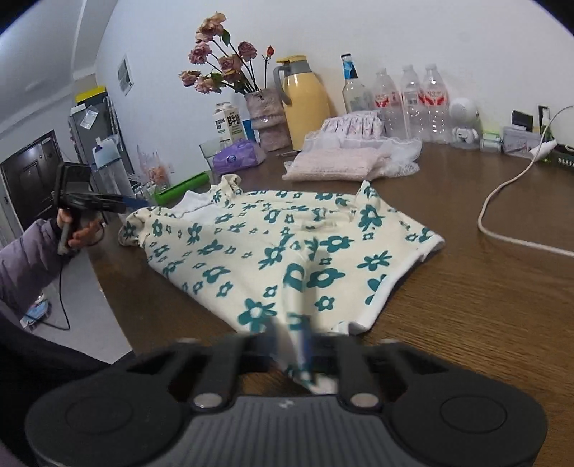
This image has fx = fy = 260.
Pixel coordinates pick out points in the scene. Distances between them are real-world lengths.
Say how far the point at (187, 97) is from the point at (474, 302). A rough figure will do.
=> 65 inches.
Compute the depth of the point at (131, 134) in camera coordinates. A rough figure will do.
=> 84 inches.
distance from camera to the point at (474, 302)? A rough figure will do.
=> 6 inches.
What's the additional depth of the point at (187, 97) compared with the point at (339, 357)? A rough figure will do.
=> 47 inches.
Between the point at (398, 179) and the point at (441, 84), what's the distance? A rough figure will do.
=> 15 inches.
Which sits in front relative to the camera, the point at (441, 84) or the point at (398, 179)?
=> The point at (398, 179).
